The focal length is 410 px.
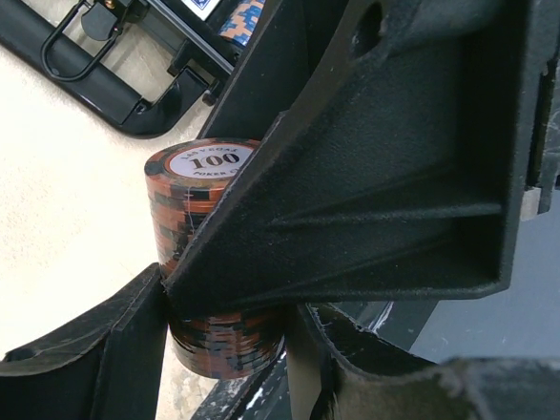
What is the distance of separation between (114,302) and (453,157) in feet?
0.289

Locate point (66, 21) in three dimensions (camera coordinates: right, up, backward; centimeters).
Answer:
(-11.8, 10.4, -21.5)

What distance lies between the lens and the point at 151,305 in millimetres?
110

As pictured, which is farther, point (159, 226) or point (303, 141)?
point (159, 226)

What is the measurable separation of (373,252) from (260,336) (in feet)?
0.151

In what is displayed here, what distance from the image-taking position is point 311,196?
0.093 metres

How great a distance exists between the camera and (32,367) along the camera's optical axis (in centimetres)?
5.9

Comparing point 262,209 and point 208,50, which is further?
point 208,50

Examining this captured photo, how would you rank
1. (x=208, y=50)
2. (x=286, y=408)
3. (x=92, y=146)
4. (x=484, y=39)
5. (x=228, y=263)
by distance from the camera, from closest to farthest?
(x=484, y=39)
(x=228, y=263)
(x=208, y=50)
(x=92, y=146)
(x=286, y=408)

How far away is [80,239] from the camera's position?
25.1 cm

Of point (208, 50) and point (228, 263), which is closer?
point (228, 263)

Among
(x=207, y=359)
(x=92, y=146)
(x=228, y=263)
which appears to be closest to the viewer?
(x=228, y=263)

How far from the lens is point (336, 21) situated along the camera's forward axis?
0.126 m

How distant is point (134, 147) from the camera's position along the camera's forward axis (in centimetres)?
26.2

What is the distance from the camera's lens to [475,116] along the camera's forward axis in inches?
3.34

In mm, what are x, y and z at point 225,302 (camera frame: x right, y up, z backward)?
(-14, -24, -108)

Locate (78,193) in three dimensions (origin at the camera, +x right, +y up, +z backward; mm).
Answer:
(-126, 10, -248)

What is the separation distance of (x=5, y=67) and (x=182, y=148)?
174 mm

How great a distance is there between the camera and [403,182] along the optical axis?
95 millimetres

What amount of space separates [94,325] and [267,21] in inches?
3.84

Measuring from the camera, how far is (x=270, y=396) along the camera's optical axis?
0.326m

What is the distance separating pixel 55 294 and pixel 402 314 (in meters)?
0.287
